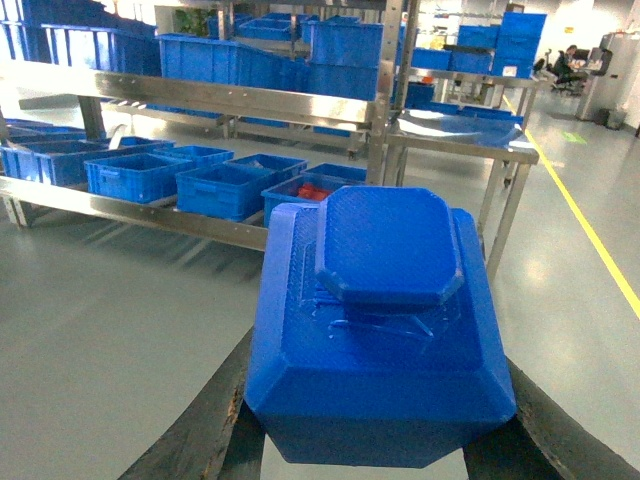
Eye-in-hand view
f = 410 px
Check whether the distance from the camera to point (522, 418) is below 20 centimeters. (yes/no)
Yes.
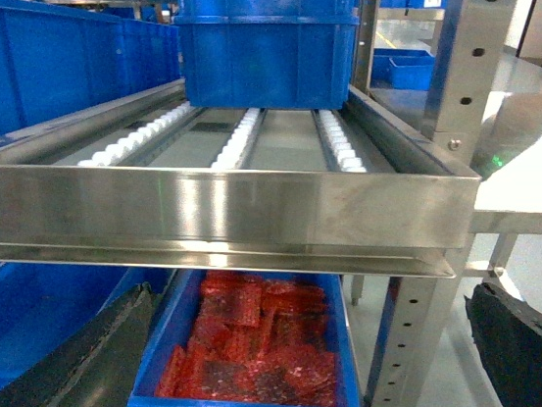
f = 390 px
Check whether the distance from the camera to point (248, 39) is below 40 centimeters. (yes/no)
No.
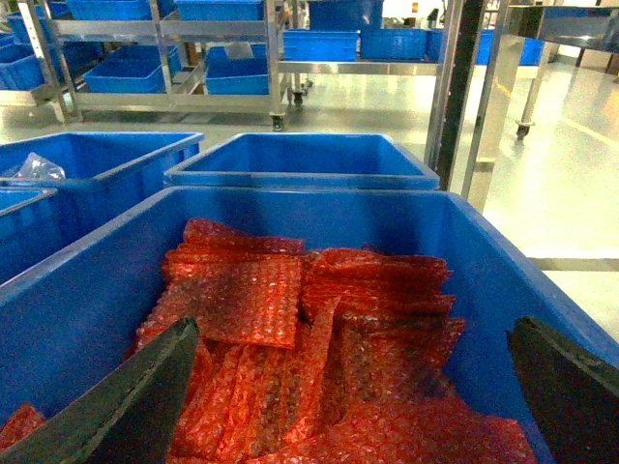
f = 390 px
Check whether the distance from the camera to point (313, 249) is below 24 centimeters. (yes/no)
No.
